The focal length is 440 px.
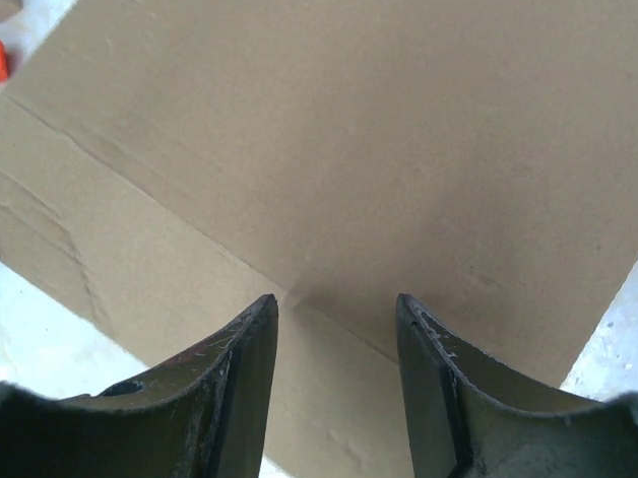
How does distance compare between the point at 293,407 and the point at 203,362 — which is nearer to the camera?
the point at 203,362

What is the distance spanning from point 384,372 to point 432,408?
2.69 inches

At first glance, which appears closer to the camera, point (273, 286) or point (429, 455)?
point (429, 455)

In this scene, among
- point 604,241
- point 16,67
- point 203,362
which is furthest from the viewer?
point 16,67

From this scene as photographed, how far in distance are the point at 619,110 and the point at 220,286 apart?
158 mm

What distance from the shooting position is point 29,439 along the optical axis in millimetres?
38

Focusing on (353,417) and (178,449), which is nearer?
(178,449)

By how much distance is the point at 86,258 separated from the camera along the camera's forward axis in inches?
7.26

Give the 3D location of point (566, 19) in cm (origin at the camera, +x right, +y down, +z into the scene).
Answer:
(9.0, -8.0, 15.4)

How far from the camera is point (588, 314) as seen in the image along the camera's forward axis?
143mm

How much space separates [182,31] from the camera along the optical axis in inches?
7.34

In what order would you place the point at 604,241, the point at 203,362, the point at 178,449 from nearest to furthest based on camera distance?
the point at 178,449 → the point at 203,362 → the point at 604,241

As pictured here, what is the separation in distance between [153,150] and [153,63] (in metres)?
0.038

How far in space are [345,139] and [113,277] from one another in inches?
4.25

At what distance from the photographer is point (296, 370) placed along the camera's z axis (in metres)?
0.160

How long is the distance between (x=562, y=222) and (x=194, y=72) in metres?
0.152

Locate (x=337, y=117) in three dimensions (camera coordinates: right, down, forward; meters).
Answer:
(0.007, -0.046, 0.167)

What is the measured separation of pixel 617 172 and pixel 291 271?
0.395 feet

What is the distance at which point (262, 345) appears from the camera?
0.383 ft

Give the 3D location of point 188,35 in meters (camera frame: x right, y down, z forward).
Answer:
(-0.054, -0.085, 0.186)

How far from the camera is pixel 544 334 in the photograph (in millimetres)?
149

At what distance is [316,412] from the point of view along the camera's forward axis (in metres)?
0.157

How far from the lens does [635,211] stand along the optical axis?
5.56 inches
